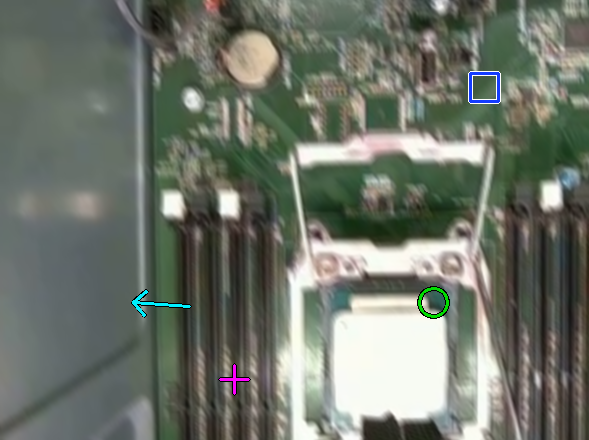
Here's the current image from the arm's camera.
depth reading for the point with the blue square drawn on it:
23.4 cm
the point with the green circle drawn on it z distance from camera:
23.5 cm
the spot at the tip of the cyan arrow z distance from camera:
24.2 cm
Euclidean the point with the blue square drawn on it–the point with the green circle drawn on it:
8.3 cm
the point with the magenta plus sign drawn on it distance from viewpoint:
25.0 cm
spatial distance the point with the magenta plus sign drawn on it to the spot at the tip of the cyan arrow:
4.8 cm
